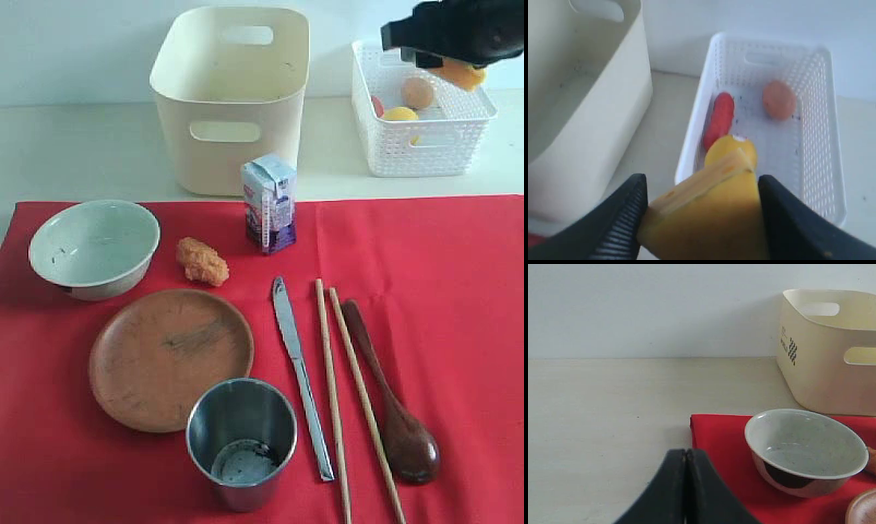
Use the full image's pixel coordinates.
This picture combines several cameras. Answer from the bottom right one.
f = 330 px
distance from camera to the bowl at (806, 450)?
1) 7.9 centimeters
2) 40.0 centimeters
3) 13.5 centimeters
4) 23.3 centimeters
2
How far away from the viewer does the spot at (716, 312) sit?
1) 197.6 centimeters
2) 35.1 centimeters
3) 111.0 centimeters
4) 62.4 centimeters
4
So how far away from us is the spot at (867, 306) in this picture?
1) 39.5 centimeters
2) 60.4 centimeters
2
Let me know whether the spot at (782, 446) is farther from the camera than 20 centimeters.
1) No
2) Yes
2
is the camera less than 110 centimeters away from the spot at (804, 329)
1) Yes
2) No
1
